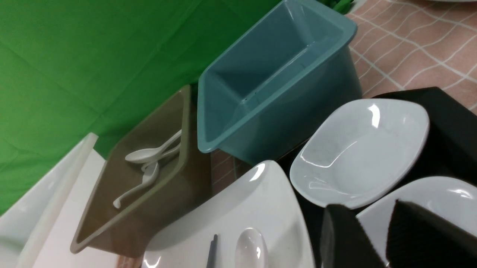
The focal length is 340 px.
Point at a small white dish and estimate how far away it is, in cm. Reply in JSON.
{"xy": [358, 155], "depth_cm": 36.6}
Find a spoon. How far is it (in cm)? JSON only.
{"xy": [250, 249], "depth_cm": 33.5}
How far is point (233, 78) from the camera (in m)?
0.665
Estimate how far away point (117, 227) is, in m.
0.457
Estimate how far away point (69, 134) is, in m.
0.735
